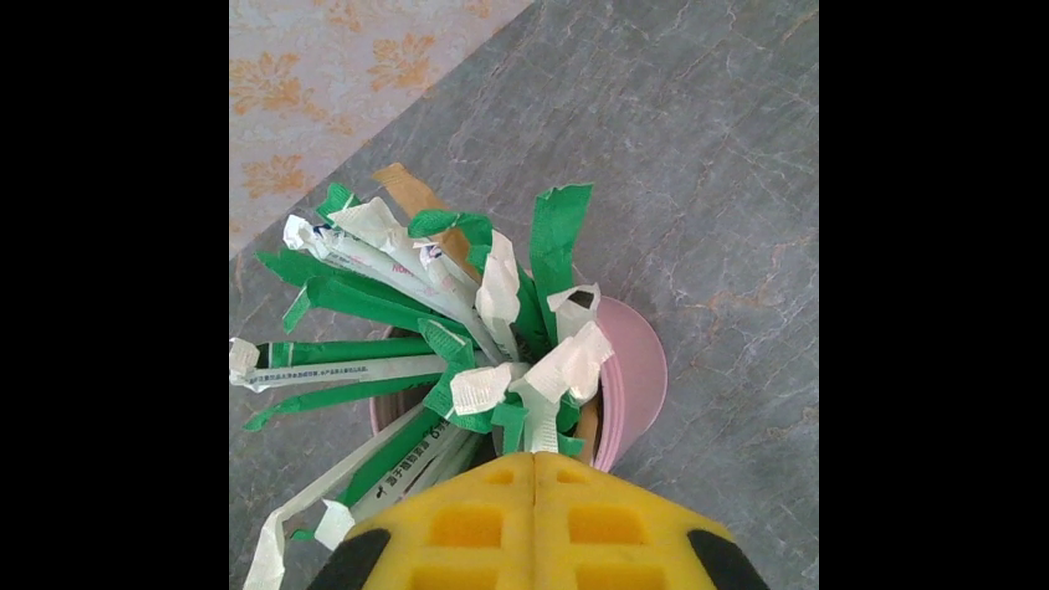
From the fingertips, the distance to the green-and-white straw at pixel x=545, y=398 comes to 2.0 cm.
